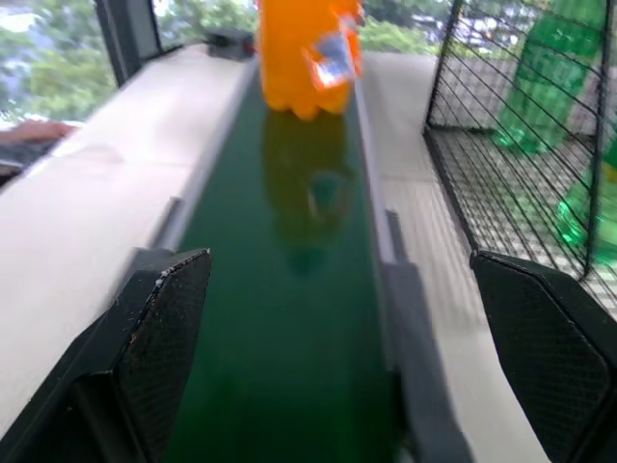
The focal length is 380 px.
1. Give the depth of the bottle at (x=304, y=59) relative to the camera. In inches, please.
9.9 inches
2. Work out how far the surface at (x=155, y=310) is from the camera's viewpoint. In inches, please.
2.6 inches
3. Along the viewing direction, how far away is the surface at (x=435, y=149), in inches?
14.6 inches
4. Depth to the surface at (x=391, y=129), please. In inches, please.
15.7 inches
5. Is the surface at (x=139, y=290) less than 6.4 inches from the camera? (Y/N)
Y
